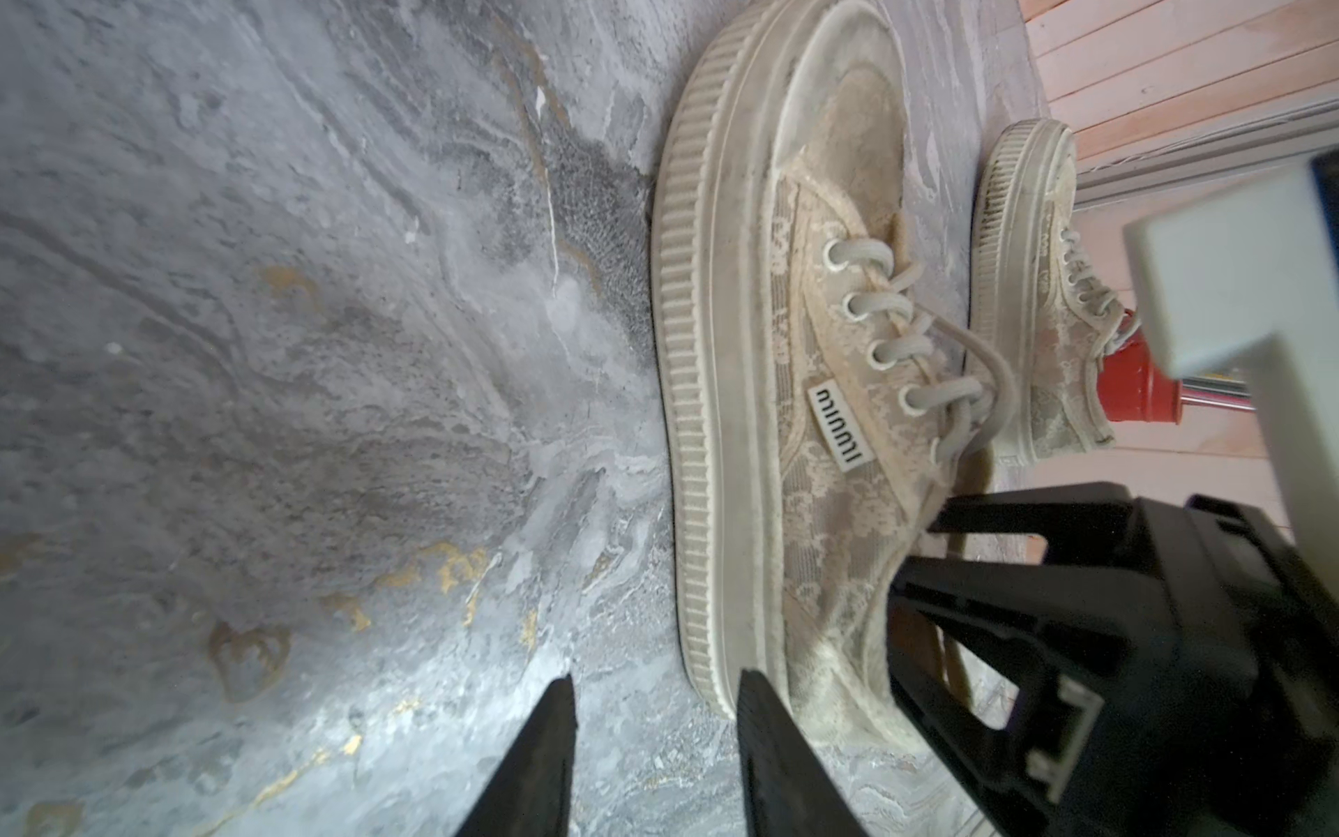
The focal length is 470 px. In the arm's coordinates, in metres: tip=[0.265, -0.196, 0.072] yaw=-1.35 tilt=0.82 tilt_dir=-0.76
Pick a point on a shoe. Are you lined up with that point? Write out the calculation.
Shoe: at (798, 406)
Going straight down, the gripper lands at: (528, 605)
Offset right in the picture ≈ 0.061 m
Offset up in the picture ≈ 0.054 m
Picture right, in the arm's axes = (cos(yaw), sin(yaw)) = (cos(-1.35), sin(-1.35)) = (0.219, -0.976)
Picture up, in the arm's axes = (-sin(yaw), cos(yaw)) = (0.976, 0.219)
Move = offset right · picture right + offset up · picture up = 0.061 · (0.219, -0.976) + 0.054 · (0.976, 0.219) = (0.066, -0.048) m
New position = tip + move = (0.265, -0.196) + (0.066, -0.048) = (0.331, -0.244) m
Distance to move = √(0.066² + (-0.048)²) = 0.082 m
Lined up (within 0.02 m)? 0.082 ≥ 0.02, so no
